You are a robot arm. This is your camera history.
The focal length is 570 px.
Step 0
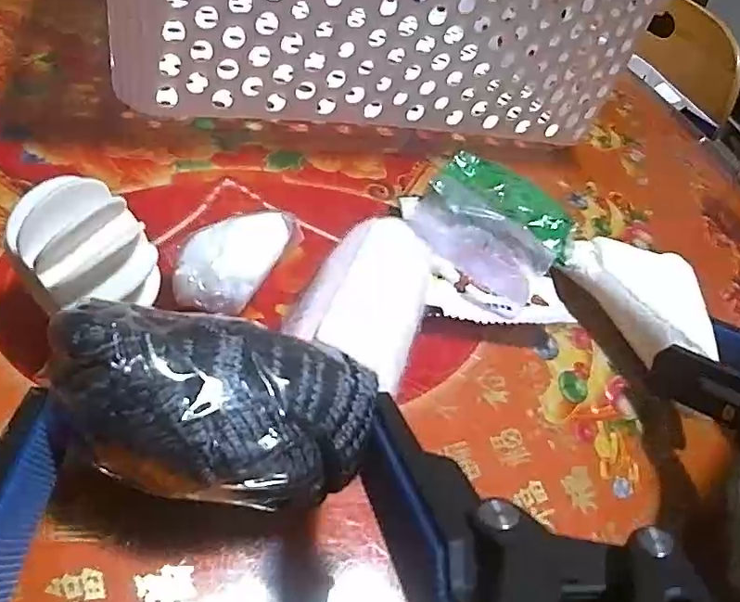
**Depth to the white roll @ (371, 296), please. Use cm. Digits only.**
15.6

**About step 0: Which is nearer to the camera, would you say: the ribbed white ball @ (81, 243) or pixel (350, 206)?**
ribbed white ball @ (81, 243)

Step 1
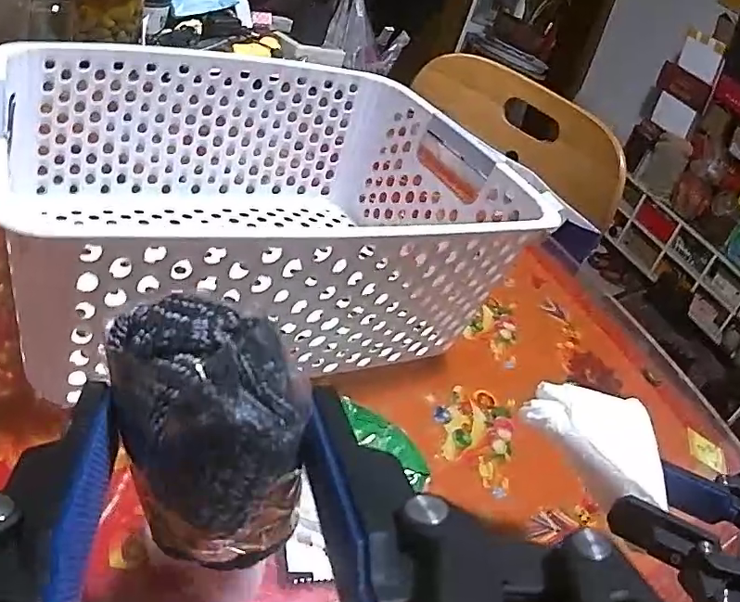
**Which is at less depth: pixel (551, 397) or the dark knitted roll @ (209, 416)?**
dark knitted roll @ (209, 416)

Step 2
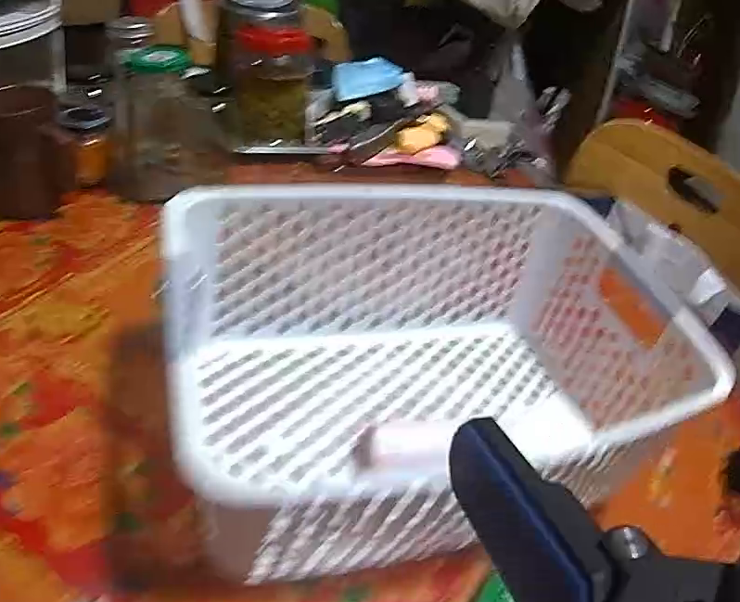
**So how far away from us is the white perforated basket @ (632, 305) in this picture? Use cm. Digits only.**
36.3

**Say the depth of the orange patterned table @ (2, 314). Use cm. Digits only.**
35.8

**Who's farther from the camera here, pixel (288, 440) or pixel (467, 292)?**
pixel (467, 292)

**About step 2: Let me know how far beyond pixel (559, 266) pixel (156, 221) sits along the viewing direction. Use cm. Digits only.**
7.4

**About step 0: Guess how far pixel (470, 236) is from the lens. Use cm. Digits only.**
21.6

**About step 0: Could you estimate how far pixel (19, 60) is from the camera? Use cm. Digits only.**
23.7

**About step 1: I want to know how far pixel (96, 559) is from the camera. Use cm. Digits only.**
20.4

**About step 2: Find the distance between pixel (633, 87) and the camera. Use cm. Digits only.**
200.9

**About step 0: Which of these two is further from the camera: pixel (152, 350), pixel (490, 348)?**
pixel (490, 348)

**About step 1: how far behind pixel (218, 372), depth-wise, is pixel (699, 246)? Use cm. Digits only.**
241.7

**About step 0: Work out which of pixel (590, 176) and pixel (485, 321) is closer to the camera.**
pixel (485, 321)

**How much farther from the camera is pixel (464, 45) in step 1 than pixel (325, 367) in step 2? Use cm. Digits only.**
188.1

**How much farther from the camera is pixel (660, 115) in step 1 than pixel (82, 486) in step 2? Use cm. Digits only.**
226.0

